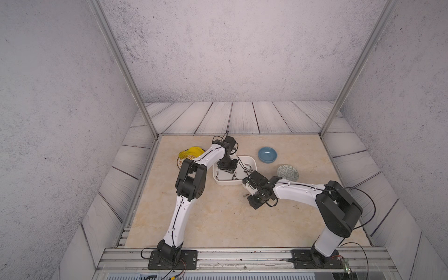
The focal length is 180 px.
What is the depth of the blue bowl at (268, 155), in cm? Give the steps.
Edges: (258, 155), (277, 155)
Real size ~ 11.5 cm
Size in the image = 277 - 258 = 19 px
Depth = focal length * real size / size in the image = 180 * 11.5 / 19 = 108.9 cm
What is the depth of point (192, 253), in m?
0.759
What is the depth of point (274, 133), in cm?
127.1
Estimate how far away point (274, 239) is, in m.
0.805
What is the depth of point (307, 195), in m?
0.526
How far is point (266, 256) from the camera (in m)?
0.758
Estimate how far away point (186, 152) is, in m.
1.080
